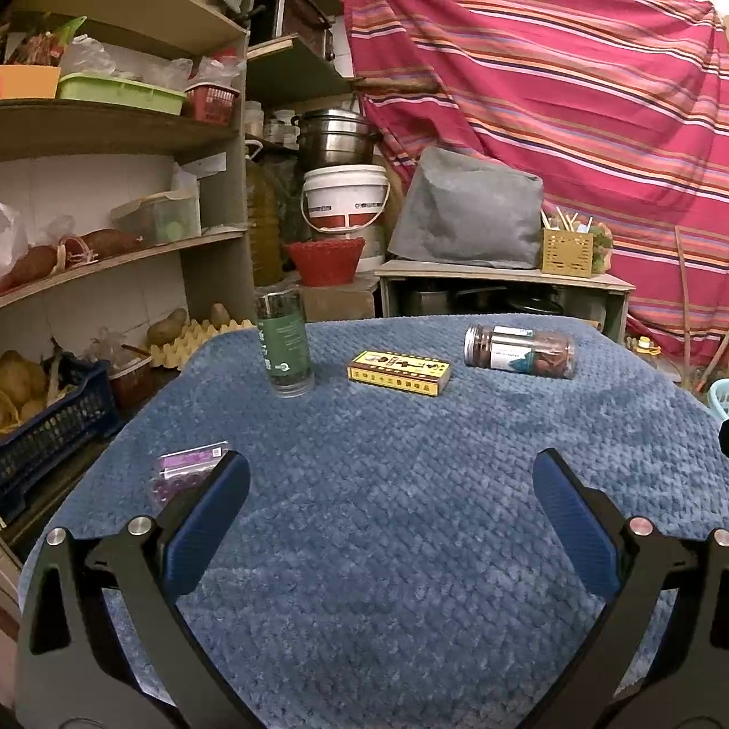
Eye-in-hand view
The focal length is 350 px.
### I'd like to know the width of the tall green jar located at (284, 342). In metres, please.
Maybe 0.055 metres.

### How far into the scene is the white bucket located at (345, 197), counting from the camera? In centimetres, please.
Around 104.2 centimetres.

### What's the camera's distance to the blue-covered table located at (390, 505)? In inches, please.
Its depth is about 9.6 inches.

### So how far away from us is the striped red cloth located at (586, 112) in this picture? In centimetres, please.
It's 92.3 centimetres away.

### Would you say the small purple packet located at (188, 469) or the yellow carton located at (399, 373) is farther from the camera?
It's the yellow carton.

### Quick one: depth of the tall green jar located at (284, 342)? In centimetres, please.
Its depth is about 38.4 centimetres.

